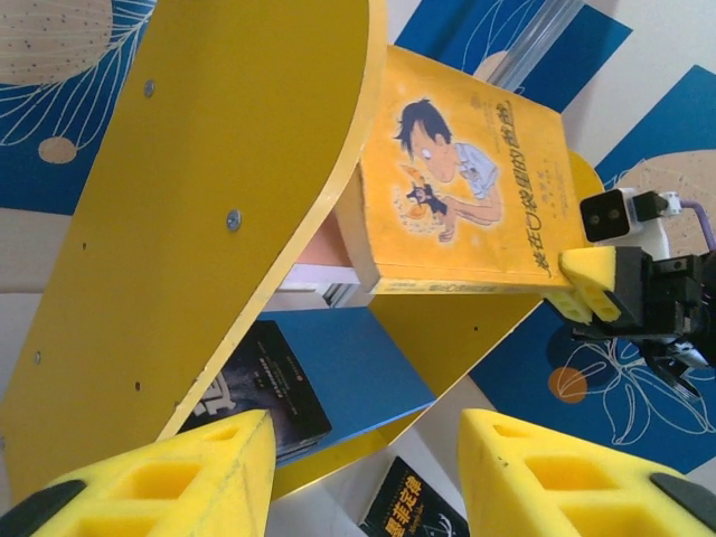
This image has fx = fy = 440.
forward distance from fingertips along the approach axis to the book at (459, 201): 18 centimetres.
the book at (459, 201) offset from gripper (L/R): Right 6 centimetres.
